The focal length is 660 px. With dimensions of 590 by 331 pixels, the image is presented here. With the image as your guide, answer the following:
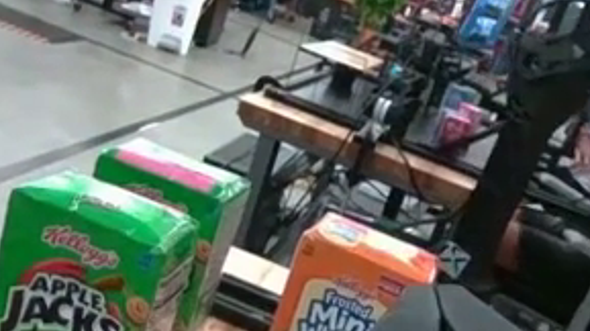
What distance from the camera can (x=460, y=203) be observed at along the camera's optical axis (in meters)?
1.64

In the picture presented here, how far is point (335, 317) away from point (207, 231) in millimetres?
83

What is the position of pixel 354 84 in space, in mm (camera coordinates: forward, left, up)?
(2134, -196, 257)

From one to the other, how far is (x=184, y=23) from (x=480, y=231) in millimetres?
4932

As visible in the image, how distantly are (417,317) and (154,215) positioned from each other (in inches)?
8.94

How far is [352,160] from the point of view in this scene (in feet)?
5.78

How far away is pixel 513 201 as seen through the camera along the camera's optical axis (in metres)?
0.66

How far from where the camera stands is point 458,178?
1651mm

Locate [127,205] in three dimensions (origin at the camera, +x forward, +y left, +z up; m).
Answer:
(0.302, 0.072, -0.018)

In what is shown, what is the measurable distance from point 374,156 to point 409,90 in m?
0.21

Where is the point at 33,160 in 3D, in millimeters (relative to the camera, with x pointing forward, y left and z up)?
(3049, 1125, 17)

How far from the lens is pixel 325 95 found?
209.3 centimetres

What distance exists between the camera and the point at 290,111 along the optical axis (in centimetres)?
187.9

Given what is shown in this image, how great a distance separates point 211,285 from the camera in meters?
0.39

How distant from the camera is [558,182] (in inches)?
68.96

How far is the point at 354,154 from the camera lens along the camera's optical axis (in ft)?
5.77
